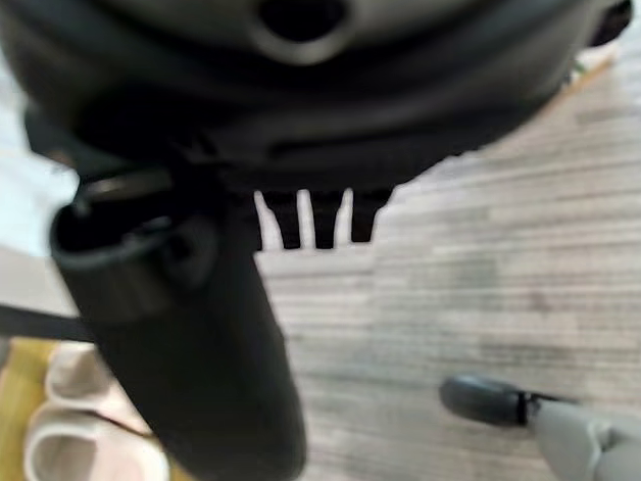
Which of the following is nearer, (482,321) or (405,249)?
(482,321)

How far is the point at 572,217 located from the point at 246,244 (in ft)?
2.06

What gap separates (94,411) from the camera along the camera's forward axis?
0.39 m

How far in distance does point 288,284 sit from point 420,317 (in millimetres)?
302

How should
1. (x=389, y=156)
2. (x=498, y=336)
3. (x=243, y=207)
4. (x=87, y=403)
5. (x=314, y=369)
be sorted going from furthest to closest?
(x=314, y=369) → (x=498, y=336) → (x=87, y=403) → (x=243, y=207) → (x=389, y=156)

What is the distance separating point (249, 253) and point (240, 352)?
0.03 metres

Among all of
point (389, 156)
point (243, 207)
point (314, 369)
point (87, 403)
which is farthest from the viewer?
point (314, 369)

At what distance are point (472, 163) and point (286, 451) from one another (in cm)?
65.8

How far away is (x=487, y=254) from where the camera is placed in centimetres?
56.0

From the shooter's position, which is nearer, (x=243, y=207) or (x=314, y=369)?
(x=243, y=207)

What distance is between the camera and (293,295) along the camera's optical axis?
70.1cm

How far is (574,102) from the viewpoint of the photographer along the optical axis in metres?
0.59

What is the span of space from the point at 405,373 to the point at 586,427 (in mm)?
321

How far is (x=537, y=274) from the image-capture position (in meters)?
0.52

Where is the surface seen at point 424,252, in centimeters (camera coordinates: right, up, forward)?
(20.4, -2.4, 60.8)

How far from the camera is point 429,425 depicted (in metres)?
0.51

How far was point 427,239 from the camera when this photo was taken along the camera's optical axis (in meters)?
0.62

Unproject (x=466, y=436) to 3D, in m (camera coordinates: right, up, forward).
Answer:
(0.232, -0.312, 0.481)

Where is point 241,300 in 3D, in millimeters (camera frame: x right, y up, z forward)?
(-21, -16, 81)

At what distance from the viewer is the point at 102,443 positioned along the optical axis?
369mm

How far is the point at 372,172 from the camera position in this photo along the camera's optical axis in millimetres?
65

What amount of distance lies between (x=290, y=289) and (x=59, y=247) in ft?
2.15
